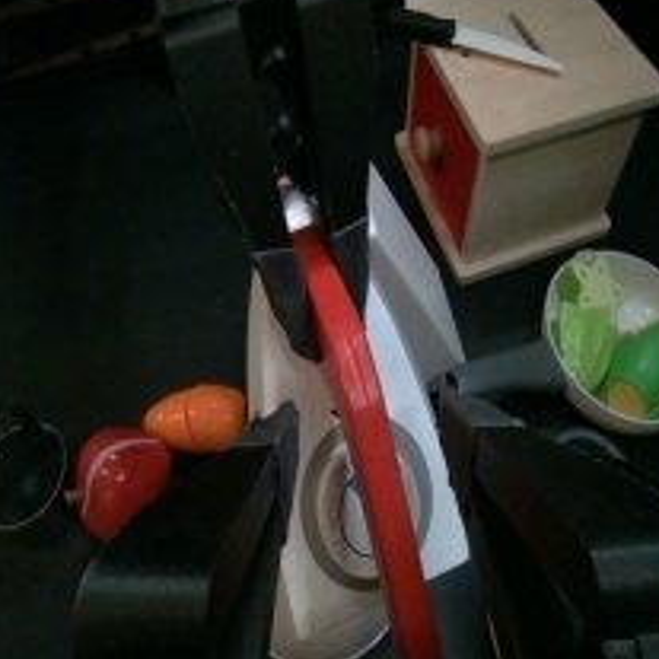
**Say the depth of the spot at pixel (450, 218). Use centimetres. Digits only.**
46.4

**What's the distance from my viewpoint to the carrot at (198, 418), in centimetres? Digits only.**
36.0

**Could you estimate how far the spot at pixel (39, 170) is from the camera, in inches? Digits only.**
22.3

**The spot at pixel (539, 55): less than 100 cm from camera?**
Yep

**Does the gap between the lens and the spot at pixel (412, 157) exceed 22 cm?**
Yep

